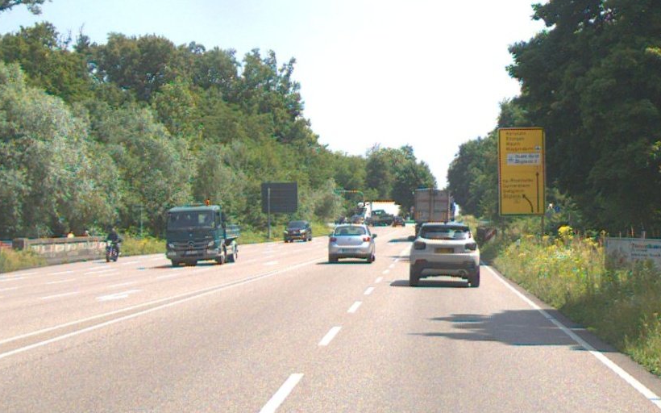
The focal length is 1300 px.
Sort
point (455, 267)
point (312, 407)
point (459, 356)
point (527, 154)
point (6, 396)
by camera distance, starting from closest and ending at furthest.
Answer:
point (312, 407) → point (6, 396) → point (459, 356) → point (455, 267) → point (527, 154)

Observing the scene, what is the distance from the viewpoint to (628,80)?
50317 millimetres

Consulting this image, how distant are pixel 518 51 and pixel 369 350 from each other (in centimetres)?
4317

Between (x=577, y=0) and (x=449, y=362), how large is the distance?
43.5 metres

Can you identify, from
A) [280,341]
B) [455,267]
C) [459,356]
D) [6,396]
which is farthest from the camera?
[455,267]

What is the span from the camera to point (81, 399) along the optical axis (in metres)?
11.2

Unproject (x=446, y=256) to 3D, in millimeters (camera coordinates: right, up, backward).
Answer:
(2823, -1164, -31360)

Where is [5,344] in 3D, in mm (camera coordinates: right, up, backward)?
(-4067, -1648, -16874)

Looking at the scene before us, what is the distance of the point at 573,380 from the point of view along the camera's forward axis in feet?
41.7

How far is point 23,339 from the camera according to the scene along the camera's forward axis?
17.7 m

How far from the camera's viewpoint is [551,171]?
192 ft

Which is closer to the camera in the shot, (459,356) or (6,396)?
(6,396)

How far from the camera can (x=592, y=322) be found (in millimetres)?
19889

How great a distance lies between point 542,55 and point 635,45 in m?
6.01

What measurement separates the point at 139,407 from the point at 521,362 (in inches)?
198

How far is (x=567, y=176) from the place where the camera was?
55.9 meters

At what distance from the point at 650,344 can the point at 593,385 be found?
10.5ft

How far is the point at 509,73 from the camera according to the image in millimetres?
60032

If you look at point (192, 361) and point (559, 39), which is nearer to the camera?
point (192, 361)

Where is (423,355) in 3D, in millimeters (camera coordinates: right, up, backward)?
(1065, -1632, -14909)

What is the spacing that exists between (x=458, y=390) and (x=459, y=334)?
236 inches

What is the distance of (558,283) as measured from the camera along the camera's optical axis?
2546cm

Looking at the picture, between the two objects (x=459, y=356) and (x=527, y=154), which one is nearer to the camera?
(x=459, y=356)
